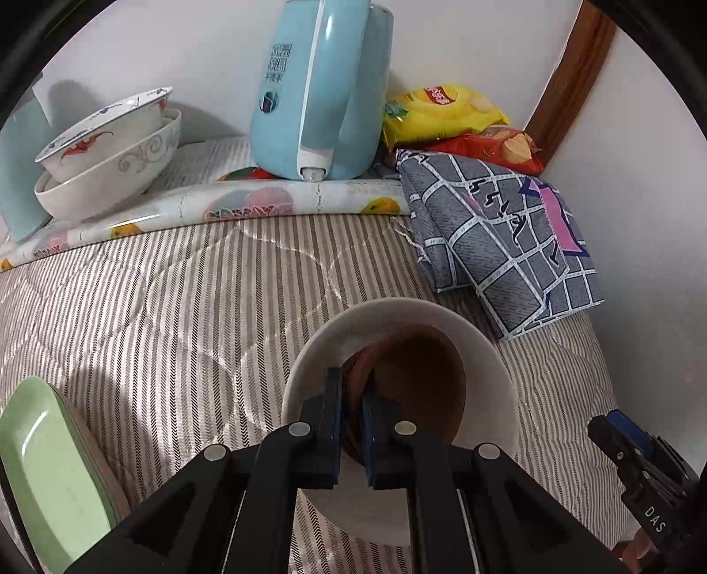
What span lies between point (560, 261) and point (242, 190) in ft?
1.127

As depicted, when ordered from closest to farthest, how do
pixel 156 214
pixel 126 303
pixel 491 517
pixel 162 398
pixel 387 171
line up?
pixel 491 517 < pixel 162 398 < pixel 126 303 < pixel 156 214 < pixel 387 171

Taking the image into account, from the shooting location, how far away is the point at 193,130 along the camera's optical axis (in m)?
0.278

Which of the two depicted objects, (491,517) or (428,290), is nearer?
(491,517)

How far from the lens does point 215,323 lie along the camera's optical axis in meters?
0.174

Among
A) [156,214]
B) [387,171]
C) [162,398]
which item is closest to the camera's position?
[162,398]

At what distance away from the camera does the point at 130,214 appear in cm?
17.8

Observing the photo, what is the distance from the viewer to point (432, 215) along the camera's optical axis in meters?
0.209

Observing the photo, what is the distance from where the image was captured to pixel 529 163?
0.758 feet

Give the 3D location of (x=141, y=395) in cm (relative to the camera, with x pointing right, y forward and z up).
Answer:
(-13.9, 13.6, -6.0)

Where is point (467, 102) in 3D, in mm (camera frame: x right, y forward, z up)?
(151, 249, 261)

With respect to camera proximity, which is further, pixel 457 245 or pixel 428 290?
pixel 428 290

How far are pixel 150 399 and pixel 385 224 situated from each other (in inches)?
9.84

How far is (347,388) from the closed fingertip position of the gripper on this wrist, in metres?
0.029

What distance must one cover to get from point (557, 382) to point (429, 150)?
0.309 m

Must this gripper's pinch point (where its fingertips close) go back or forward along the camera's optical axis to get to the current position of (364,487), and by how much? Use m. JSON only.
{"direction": "back", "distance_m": 0.019}

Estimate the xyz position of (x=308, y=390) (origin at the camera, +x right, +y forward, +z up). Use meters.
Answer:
(-0.018, 0.114, -0.037)

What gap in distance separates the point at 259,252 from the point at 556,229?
1.070 feet

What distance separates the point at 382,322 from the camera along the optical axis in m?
0.140

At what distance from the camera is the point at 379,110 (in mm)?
224

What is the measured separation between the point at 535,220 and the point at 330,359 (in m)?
0.275

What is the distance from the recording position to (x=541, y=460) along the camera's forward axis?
164 mm

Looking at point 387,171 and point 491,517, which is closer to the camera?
point 491,517

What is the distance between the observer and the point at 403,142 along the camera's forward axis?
0.278 m

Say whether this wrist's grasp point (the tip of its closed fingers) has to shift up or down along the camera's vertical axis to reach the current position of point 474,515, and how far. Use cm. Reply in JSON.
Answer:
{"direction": "down", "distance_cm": 1.9}

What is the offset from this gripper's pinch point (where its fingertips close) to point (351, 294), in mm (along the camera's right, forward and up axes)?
(2, 77, 44)

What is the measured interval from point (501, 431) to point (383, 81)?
0.304 meters
